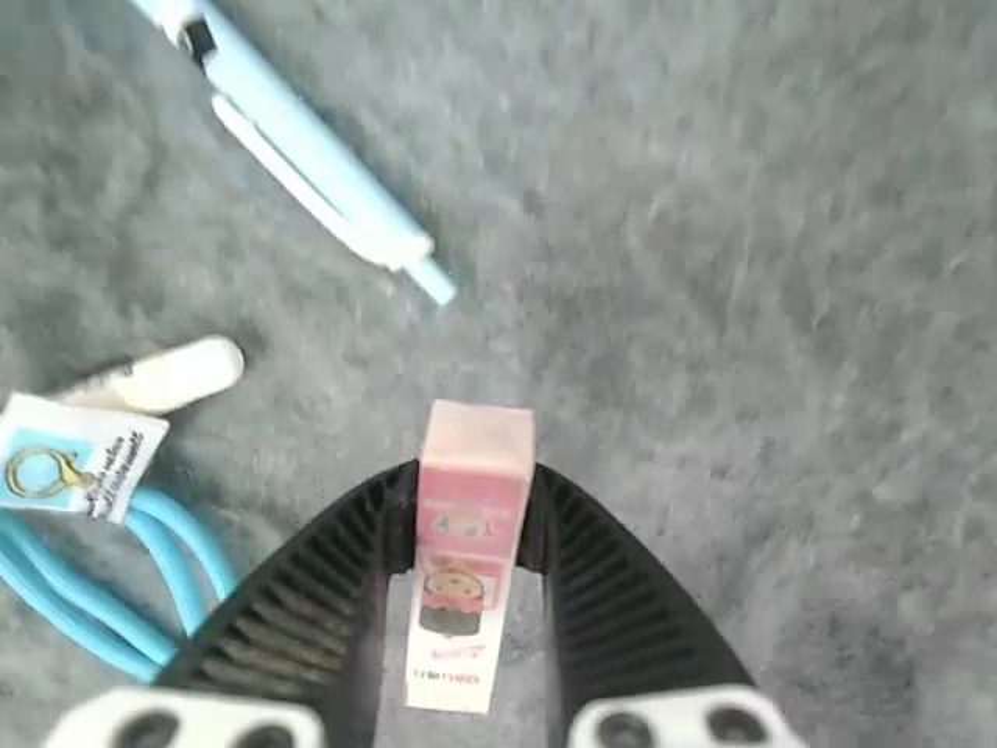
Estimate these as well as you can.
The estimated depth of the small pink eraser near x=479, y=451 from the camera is 4 inches.
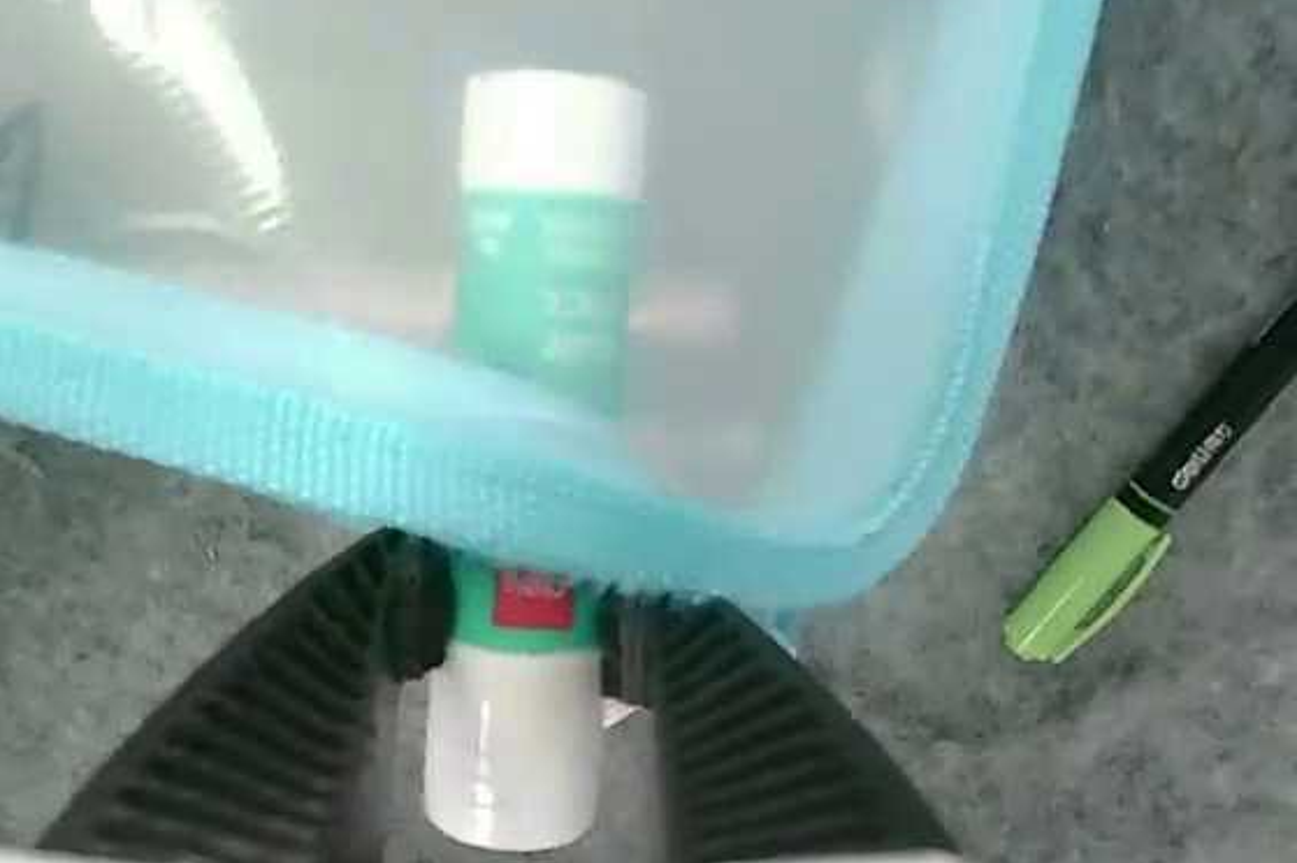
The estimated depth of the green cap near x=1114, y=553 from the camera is 9 inches.
